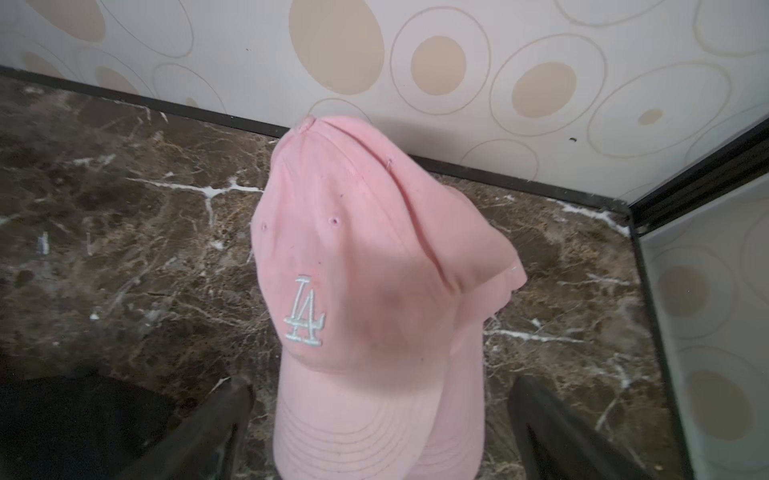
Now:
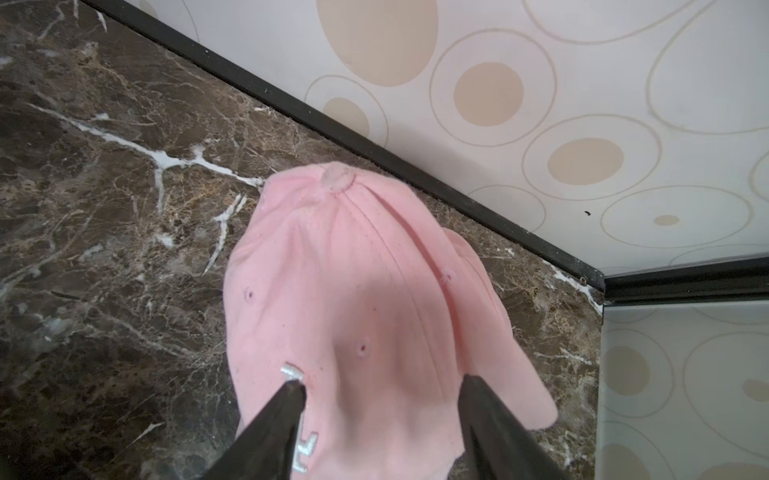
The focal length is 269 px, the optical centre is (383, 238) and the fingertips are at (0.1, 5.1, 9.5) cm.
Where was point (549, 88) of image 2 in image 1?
[481, 39]
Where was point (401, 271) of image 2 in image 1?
[352, 162]
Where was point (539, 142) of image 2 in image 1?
[496, 88]
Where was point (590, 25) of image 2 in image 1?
out of view
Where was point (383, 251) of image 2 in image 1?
[336, 152]
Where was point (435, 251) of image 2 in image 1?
[376, 146]
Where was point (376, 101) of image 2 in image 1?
[357, 108]
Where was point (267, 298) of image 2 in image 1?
[276, 225]
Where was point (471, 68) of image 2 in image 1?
[416, 49]
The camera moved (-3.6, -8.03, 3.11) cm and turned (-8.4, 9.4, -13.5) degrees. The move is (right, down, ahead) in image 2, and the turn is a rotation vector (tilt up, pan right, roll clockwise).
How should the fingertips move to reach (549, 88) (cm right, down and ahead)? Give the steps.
In image 1: (481, 39)
Lens distortion: small, but non-square pixels can throw off triangulation
Estimated depth ≈ 21.4 cm
Right of the camera ≈ 13.2 cm
Down from the camera ≈ -11.2 cm
From the fingertips = (right, down, depth) − fingertips = (13.2, -11.2, 21.4) − (0.1, 5.1, 9.5) = (13.1, -16.3, 11.9) cm
Between the fingers? no
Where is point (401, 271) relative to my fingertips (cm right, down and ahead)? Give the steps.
In image 1: (352, 162)
Lens distortion: small
Corrected for the turn = (352, 162) rotated by (8.4, -9.4, 13.5) degrees = (329, 103)
Disparity in y = 103 − 271 = -168 px
Pixels from centre = 103 − 238 = -135 px
Depth = (focal length × move down − pixels from centre × move ahead) / disparity = (269 × (-8.03) − (-135) × 3.11) / (-168) = (-2160.07 − (-419.85)) / (-168) = -1740.22 / (-168) = 10.4 cm
Right of the camera = (x − centre x) × depth / focal length = (401 − 383) × 10.4 / 269 = 0.7 cm
Down from the camera = (y − centre y) × depth / focal length = (271 − 238) × 10.4 / 269 = 1.3 cm
From the fingertips = (right, down, depth) − fingertips = (0.7, 1.3, 10.4) − (0.1, 5.1, 9.5) = (0.6, -3.8, 0.9) cm
Between the fingers? no
